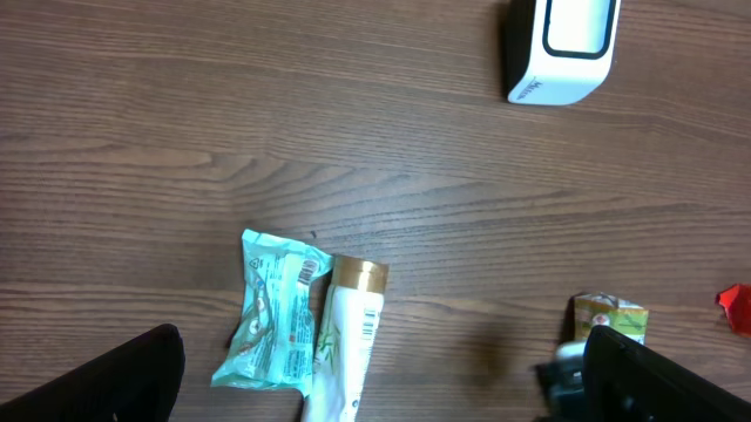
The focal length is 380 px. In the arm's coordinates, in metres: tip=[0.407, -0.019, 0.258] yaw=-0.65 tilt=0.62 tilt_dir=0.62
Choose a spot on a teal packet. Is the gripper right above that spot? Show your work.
Teal packet: at (277, 297)
Where the gripper would land: (316, 286)
Gap right in the image ~ -0.032 m
Gap up in the image ~ -0.007 m
Image right, in the arm's axes = (cos(yaw), sin(yaw)) = (cos(-0.65), sin(-0.65)) = (0.796, -0.605)
Image up, in the arm's axes = (-sin(yaw), cos(yaw)) = (0.605, 0.796)
Move = gap right * image right + gap up * image up = -0.032 * (0.796, -0.605) + (-0.007) * (0.605, 0.796) = (-0.030, 0.014) m
Goal = tip + move = (0.407, -0.019) + (-0.030, 0.014) = (0.377, -0.005) m
Distance to move = sqrt((-0.030)**2 + 0.014**2) = 0.033 m
Lined up (within 0.02 m)? 0.033 >= 0.02, so no
